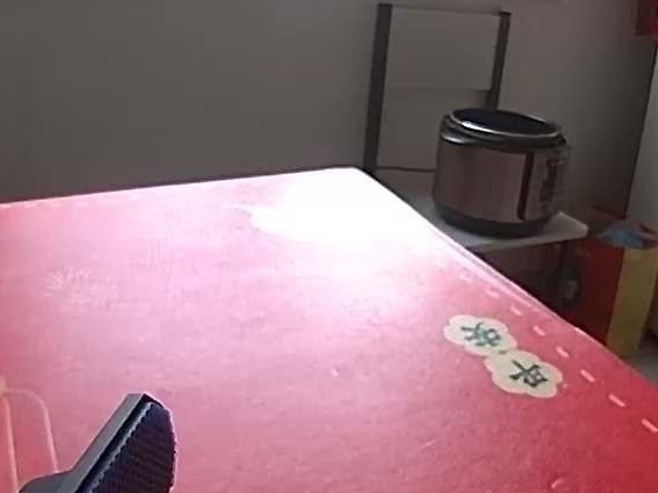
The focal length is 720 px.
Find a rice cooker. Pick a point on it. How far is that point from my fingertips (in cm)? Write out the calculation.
Where the fingertips would meet: at (438, 411), depth ~ 12.9 cm
Rice cooker: at (500, 166), depth ~ 141.1 cm
Forward = object depth - fingertip depth = 141.1 - 12.9 = 128.2 cm
Right of the fingertips ~ 13.3 cm
Down from the fingertips ~ -12.7 cm
Total distance = sqrt(forward**2 + right**2 + down**2) = sqrt(128.2**2 + 13.3**2 + (-12.7)**2) = 129.5 cm
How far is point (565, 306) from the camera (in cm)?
191.0
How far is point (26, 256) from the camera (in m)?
0.549
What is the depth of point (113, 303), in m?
0.506
